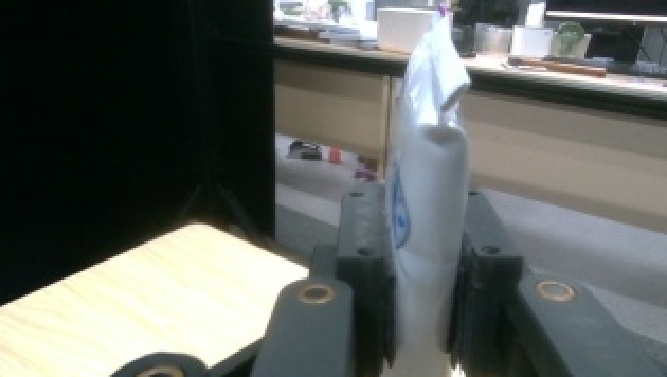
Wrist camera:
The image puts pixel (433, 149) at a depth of seven centimetres.
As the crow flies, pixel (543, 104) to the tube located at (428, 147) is one hundred forty-seven centimetres.
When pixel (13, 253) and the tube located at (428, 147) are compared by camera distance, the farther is pixel (13, 253).
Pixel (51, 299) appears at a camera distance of fifty-two centimetres.
